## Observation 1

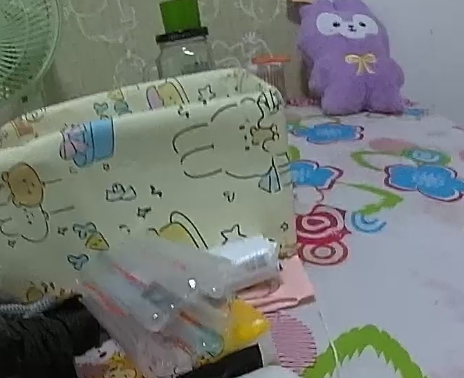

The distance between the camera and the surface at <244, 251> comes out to 19.8 cm.
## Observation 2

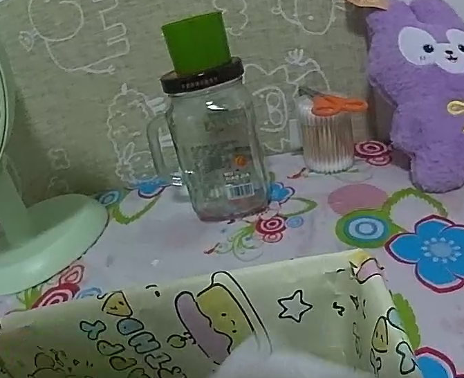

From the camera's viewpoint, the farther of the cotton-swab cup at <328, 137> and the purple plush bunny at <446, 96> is the cotton-swab cup.
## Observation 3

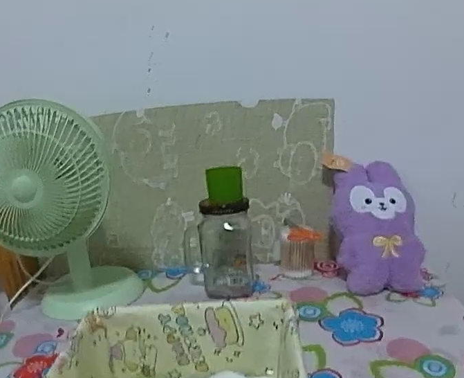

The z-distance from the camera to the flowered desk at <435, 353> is 42.2 cm.
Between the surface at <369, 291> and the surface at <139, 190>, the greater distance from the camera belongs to the surface at <139, 190>.
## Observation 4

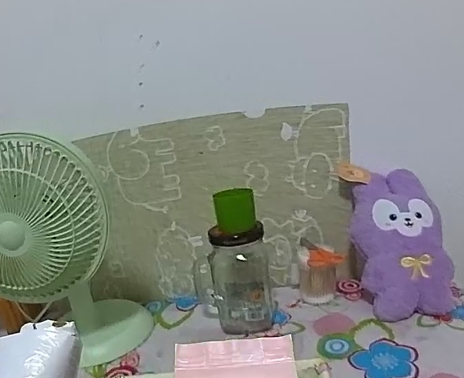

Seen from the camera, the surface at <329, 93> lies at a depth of 61.5 cm.
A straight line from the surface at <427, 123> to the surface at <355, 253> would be 24.0 cm long.
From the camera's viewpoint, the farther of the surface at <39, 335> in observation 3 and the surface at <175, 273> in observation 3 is the surface at <175, 273> in observation 3.
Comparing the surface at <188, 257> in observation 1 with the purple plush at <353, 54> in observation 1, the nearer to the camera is the surface at <188, 257> in observation 1.
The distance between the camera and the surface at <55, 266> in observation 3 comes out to 75.5 cm.
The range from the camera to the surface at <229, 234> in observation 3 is 58.8 cm.
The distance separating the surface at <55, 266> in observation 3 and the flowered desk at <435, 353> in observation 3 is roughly 66.4 cm.
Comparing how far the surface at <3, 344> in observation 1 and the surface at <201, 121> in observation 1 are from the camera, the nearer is the surface at <3, 344> in observation 1.
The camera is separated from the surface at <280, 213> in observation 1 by 22.2 cm.
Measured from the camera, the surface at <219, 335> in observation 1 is 13.7 cm away.
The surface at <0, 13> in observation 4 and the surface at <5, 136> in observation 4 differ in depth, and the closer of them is the surface at <5, 136> in observation 4.
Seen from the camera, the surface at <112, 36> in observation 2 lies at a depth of 45.7 cm.
